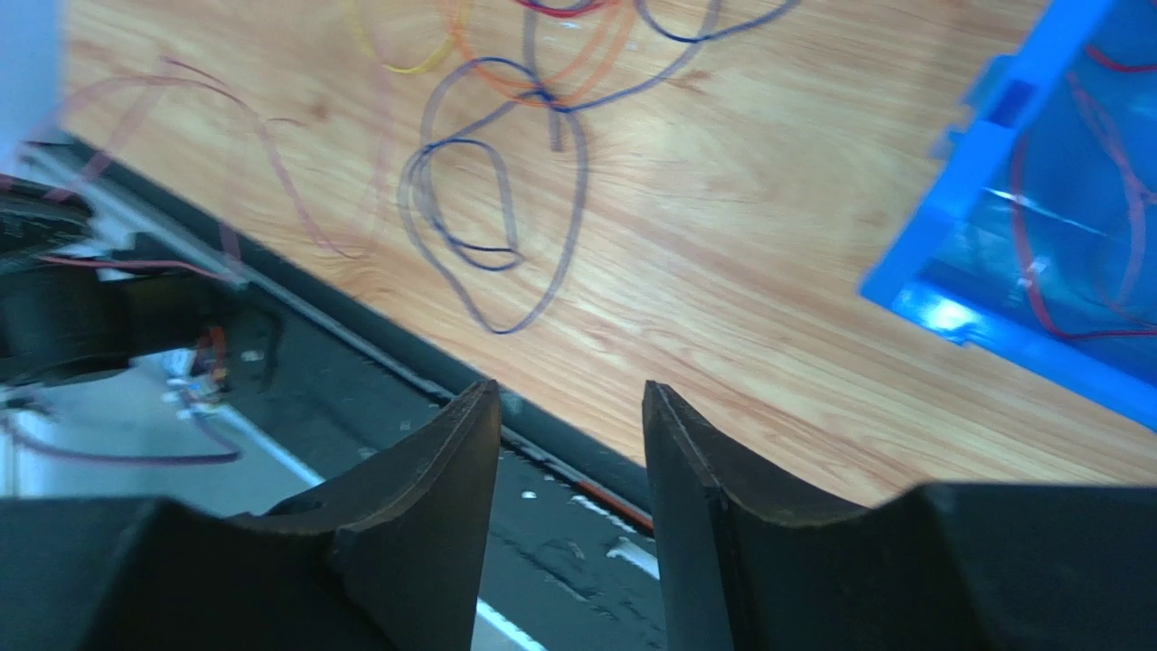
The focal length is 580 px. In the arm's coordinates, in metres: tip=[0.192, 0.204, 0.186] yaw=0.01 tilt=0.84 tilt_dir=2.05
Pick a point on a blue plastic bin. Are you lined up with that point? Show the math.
Blue plastic bin: at (945, 281)
Going straight down, the gripper lands at: (724, 310)
Offset right in the image ≈ 0.091 m
Offset up in the image ≈ 0.021 m
Image right, in the arm's axes = (cos(yaw), sin(yaw)) = (cos(0.01), sin(0.01)) = (1.000, 0.010)
Image up, in the arm's axes = (-sin(yaw), cos(yaw)) = (-0.010, 1.000)
Move = offset right × image right + offset up × image up = 0.091 × (1.000, 0.010) + 0.021 × (-0.010, 1.000) = (0.091, 0.022) m
Goal = tip + move = (0.192, 0.204) + (0.091, 0.022) = (0.283, 0.226) m
Length of the move = √(0.091² + 0.022²) = 0.094 m
Lined up (within 0.02 m)? 0.094 ≥ 0.02, so no
